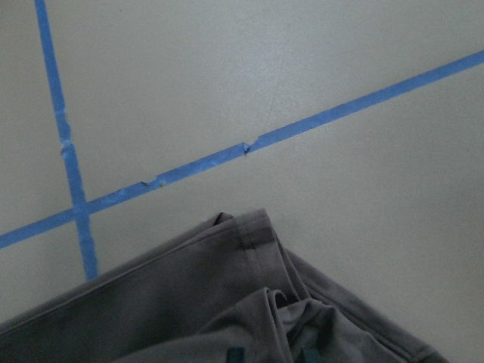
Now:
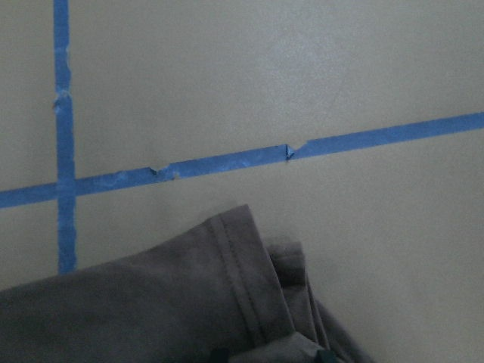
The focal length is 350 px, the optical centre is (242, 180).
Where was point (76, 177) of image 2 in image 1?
[87, 200]
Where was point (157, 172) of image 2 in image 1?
[148, 183]
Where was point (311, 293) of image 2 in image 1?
[281, 245]
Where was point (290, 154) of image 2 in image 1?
[246, 149]
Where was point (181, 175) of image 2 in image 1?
[167, 182]
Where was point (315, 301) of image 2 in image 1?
[285, 250]
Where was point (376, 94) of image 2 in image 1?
[304, 92]
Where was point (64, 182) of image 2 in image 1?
[79, 206]
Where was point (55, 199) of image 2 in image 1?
[73, 220]
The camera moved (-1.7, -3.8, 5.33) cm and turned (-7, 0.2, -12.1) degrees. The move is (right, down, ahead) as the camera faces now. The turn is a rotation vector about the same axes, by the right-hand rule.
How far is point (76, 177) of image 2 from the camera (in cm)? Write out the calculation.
Same point in image 1: (87, 200)
Lens distortion: small
Without the rotation = (87, 200) rotated by (7, -0.2, 12.1) degrees = (88, 124)
Parallax in y = 124 − 177 = -53 px
Pixels from centre = 124 − 180 = -56 px
Depth = (focal length × move down − pixels from centre × move ahead) ÷ parallax = (350 × (-3.8) − (-56) × 5.33) ÷ (-53) = (-1330 − (-298.48)) ÷ (-53) = -1031.52 ÷ (-53) = 19.5 cm
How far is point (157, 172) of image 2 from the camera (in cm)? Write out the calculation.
Same point in image 1: (148, 183)
Lens distortion: small
Without the rotation = (148, 183) rotated by (7, -0.2, 12.1) degrees = (152, 120)
Parallax in y = 120 − 172 = -52 px
Pixels from centre = 120 − 180 = -60 px
Depth = (focal length × move down − pixels from centre × move ahead) ÷ parallax = (350 × (-3.8) − (-60) × 5.33) ÷ (-52) = (-1330 − (-319.8)) ÷ (-52) = -1010.2 ÷ (-52) = 19.4 cm
